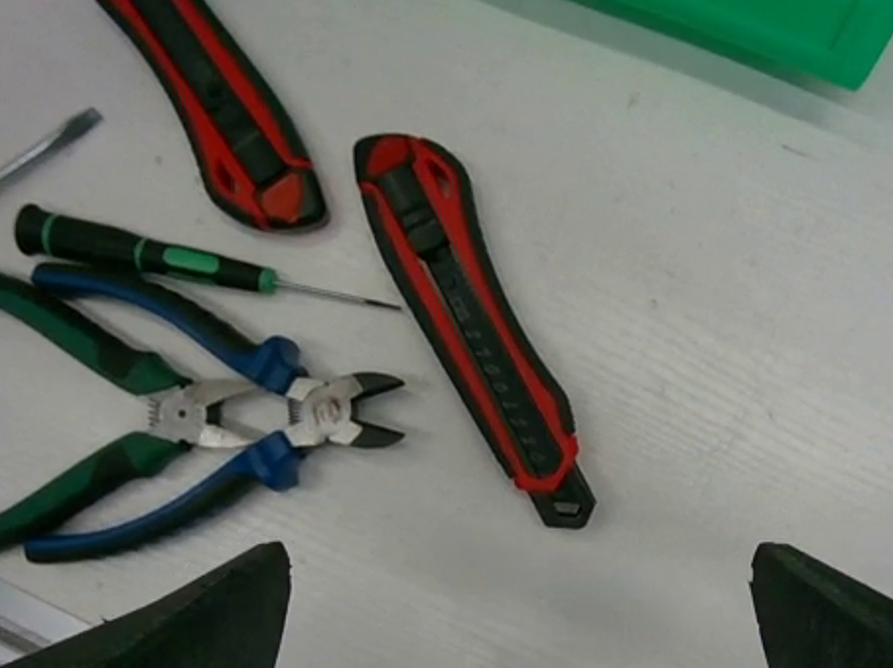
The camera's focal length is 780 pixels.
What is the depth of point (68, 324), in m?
0.281
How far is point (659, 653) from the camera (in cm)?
27.9
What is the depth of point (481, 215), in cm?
28.9
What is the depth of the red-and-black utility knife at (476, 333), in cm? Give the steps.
Physical size ≈ 15.4 cm
Edges: (389, 135), (563, 527)
Size in pixels = √((563 − 389)² + (527 − 135)²) = 429 px
Depth = focal length × physical size / size in pixels = 780 × 15.4 / 429 = 28.0 cm
